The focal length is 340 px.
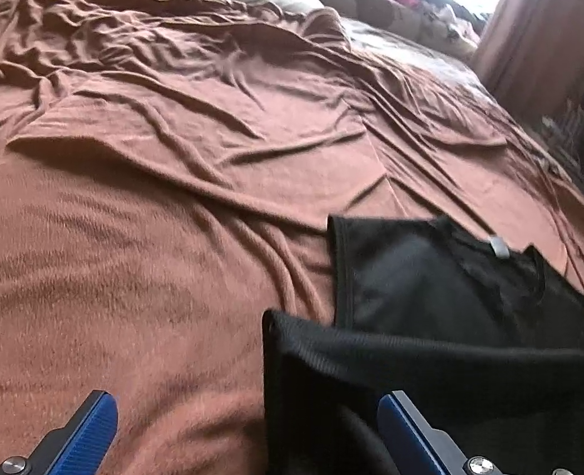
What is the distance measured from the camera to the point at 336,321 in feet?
0.624

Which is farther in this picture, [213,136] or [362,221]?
[213,136]

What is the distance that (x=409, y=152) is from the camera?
1.389 ft

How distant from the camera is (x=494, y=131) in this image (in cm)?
61.1

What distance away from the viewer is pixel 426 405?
0.508 feet

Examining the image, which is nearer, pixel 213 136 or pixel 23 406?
pixel 23 406

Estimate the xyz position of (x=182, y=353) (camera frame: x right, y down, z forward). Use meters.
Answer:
(-0.053, 0.056, 0.153)

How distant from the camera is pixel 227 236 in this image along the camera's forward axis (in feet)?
0.717

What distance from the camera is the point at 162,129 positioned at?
0.286 m

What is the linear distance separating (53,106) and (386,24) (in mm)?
1443

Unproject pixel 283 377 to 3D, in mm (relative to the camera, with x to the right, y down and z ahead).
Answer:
(-2, 58, 133)

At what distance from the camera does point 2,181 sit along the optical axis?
194 mm

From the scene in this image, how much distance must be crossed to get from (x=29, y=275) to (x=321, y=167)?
0.849ft

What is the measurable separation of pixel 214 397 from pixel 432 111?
1.950 ft

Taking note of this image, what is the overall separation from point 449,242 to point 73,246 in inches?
11.73

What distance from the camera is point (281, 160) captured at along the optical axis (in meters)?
0.308

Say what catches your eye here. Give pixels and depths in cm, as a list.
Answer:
- little white label [499,245]: 31.9 cm
- small black knit garment [437,400]: 15.7 cm
- bed [103,255]: 17.8 cm

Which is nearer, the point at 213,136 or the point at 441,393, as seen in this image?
the point at 441,393
